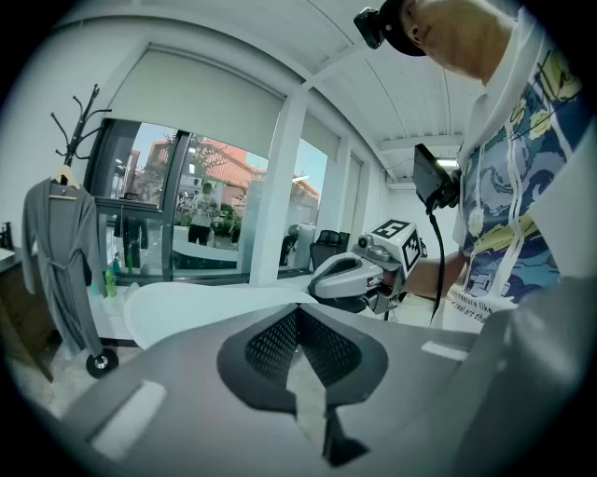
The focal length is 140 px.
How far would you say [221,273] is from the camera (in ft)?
4.318

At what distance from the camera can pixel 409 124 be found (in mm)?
1333

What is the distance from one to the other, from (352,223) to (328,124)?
1563 mm

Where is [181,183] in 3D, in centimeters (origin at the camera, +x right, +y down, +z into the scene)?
(-95.9, -44.1, 91.6)

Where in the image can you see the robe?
[62,252]

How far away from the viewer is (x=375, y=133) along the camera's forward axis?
1731 millimetres

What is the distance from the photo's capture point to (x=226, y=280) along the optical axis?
1.295m

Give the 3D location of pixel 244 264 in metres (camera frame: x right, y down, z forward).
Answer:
(-0.598, 0.305, 1.492)

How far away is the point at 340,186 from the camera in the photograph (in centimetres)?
175.8

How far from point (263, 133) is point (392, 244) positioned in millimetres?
1479

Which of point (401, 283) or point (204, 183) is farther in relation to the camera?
point (204, 183)

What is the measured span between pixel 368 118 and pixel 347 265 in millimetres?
2266

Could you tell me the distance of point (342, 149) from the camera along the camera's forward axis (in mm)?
1746

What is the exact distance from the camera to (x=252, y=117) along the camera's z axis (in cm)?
105.2

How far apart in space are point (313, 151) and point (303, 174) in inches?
14.62

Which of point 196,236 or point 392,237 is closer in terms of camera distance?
point 392,237

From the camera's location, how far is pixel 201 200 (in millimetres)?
1074

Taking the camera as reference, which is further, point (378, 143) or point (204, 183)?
point (378, 143)
